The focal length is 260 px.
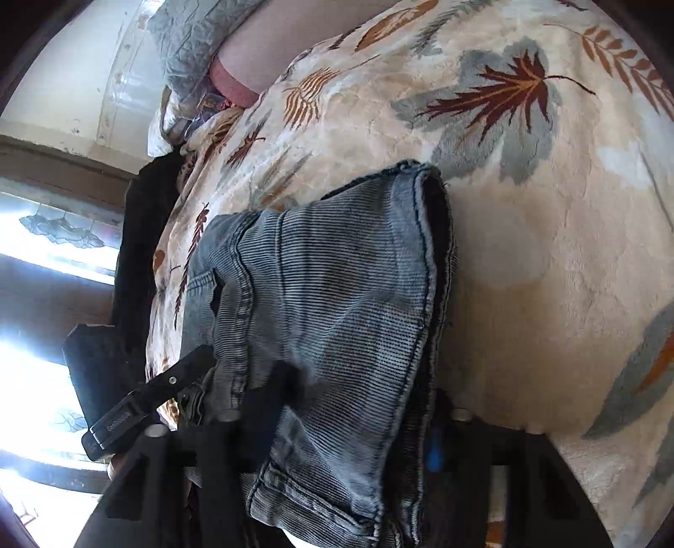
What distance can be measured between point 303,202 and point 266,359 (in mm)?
136

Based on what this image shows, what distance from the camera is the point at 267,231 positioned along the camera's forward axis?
0.399ft

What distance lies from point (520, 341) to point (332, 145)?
0.194 metres

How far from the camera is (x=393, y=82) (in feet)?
0.496

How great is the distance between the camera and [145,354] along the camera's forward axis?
0.513m

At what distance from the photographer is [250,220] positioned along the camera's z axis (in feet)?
0.472

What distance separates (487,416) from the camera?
0.284 ft

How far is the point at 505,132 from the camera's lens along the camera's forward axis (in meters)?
0.100

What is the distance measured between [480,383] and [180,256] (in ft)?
1.623

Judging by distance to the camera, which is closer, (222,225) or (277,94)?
(222,225)

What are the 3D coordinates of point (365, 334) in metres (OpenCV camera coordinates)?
(0.009, 0.013, 0.094)

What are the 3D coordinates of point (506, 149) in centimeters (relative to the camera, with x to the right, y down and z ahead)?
(8.7, -7.8, 10.0)

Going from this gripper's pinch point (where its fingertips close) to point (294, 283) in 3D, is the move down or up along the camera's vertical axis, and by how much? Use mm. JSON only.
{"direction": "up", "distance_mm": 42}

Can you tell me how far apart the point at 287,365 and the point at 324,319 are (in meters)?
0.028

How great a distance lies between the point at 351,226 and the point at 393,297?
0.034m

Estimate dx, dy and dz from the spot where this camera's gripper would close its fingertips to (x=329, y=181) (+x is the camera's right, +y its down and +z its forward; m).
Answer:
(-0.011, -0.127, 0.058)

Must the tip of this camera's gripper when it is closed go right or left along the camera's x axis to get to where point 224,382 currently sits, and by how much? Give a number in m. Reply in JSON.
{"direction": "left", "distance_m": 0.068}

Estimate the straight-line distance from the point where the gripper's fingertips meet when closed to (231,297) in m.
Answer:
0.075

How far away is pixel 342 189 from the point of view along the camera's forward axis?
0.115m

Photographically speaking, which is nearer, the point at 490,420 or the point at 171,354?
the point at 490,420

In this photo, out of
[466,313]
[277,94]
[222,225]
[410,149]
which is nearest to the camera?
[466,313]

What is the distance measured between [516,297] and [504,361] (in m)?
0.026

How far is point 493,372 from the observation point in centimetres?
9.0

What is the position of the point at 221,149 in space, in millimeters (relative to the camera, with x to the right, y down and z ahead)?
(-269, -332, 467)

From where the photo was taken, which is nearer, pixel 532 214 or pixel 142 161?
pixel 532 214

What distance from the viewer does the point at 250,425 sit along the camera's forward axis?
0.073 meters

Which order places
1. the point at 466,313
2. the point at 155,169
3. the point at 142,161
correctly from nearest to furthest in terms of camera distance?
the point at 466,313, the point at 155,169, the point at 142,161
